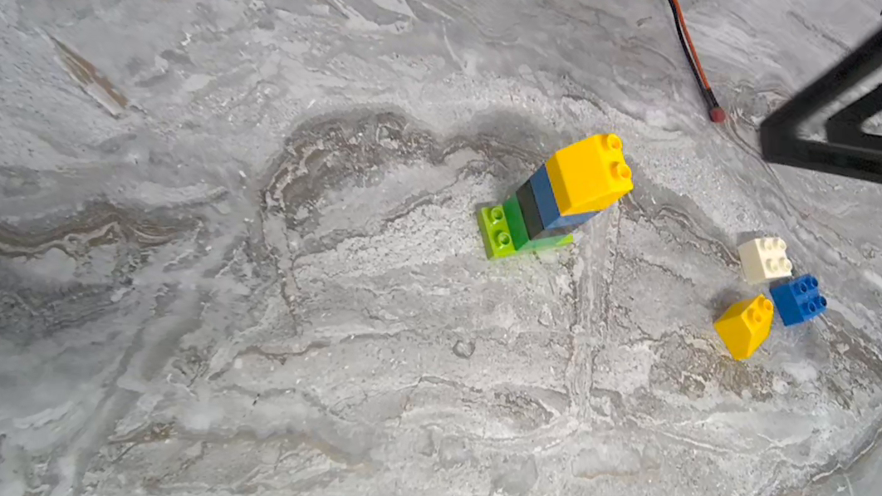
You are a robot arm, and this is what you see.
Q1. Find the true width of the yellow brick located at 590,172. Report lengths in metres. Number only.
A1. 0.040

